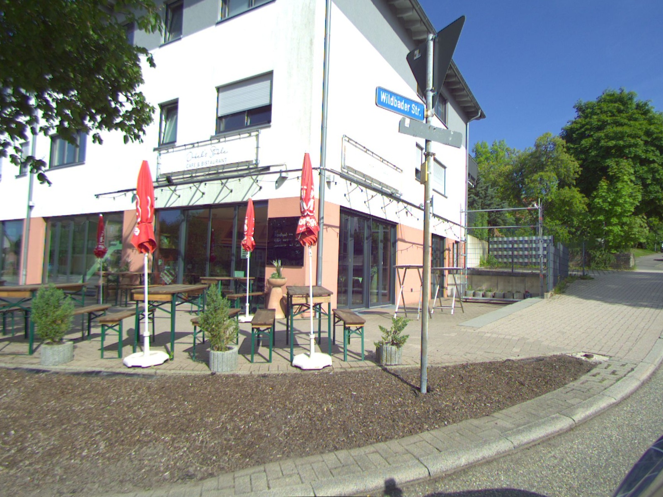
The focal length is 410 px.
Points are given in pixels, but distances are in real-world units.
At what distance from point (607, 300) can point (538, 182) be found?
16286 mm

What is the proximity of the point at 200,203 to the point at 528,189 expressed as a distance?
69.6 ft

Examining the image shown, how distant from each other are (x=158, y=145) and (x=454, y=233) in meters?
12.2

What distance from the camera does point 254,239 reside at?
25.9ft

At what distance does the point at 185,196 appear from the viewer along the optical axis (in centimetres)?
1065

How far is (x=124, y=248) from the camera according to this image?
1190 centimetres

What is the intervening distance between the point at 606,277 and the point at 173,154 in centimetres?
1487

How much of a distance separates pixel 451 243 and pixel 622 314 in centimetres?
969

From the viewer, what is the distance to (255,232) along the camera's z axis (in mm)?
7871

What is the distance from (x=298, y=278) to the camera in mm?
8616

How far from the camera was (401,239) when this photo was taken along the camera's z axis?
12867 mm

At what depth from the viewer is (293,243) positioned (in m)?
8.73

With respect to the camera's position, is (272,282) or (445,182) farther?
(445,182)

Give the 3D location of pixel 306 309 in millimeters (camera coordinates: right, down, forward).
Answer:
(-513, 1207, 8468)

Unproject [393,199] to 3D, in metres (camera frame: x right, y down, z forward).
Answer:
(1.85, -1.41, 12.31)

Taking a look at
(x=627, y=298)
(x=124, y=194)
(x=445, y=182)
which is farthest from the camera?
(x=445, y=182)

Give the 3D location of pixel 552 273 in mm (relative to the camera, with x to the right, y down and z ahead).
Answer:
(6178, 674, 11479)

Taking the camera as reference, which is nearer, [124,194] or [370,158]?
[370,158]

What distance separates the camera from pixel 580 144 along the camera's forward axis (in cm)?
2756

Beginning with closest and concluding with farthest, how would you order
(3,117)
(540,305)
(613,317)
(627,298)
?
(3,117) < (613,317) < (540,305) < (627,298)

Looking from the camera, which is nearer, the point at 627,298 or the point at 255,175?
the point at 255,175

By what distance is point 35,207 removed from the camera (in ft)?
49.2

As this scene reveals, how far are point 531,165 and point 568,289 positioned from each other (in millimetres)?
15670
